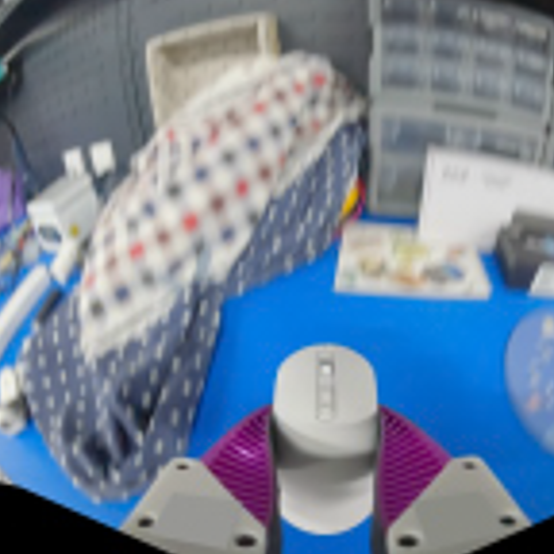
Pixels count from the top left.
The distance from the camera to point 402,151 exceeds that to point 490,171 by nine centimetres.
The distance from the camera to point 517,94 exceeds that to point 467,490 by twenty-six centimetres.
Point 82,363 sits thirty-five centimetres from the camera.
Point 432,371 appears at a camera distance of thirty-one centimetres.
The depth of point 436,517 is six centimetres.
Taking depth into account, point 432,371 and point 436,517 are twenty-seven centimetres apart.
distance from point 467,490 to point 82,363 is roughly forty-one centimetres
